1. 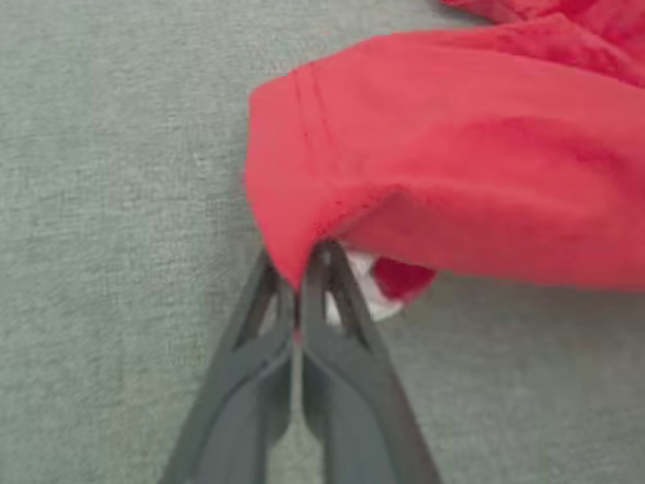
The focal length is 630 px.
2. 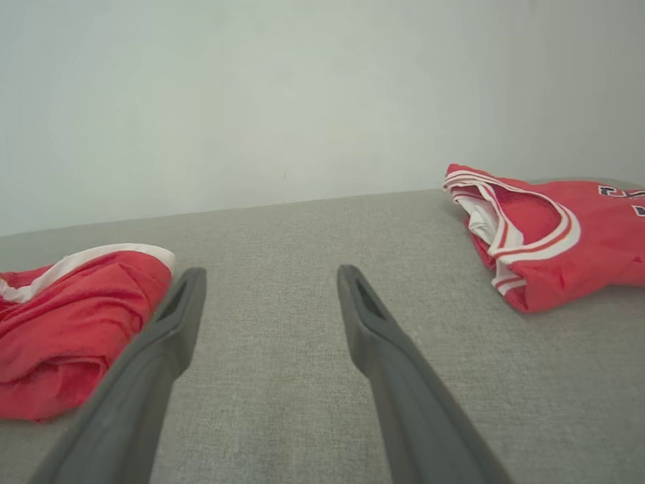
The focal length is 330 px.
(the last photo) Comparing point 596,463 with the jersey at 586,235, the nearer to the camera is point 596,463.
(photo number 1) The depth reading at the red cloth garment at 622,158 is 14.9 centimetres.
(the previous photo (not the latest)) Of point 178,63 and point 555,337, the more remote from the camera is point 178,63.
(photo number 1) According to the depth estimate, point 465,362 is 16.2 centimetres from the camera.
